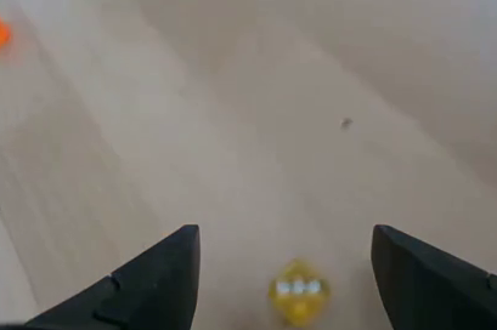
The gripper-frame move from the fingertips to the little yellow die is 0 centimetres to the right, 2 centimetres down and 0 centimetres forward.
